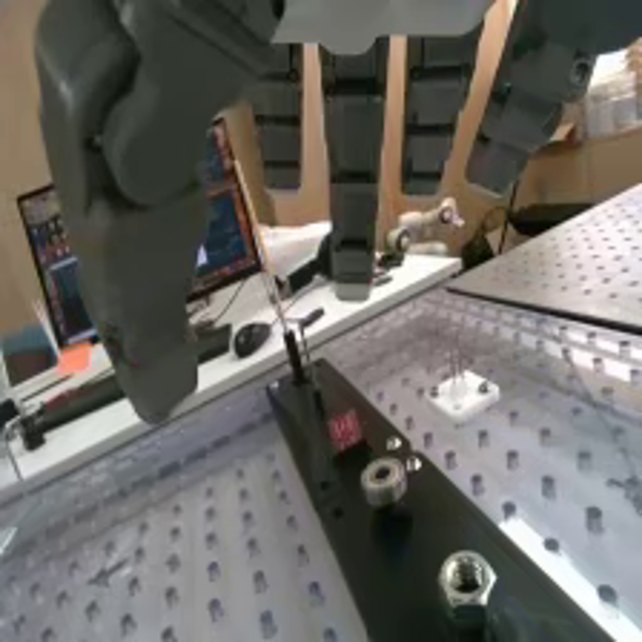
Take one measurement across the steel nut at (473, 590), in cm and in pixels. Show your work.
Actual size ≈ 1.6 cm
Edges: (442, 590), (491, 590)
Size in pixels = 491 - 442 = 49 px
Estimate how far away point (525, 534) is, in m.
0.18
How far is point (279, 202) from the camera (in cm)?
253.7
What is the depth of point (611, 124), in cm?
222.4
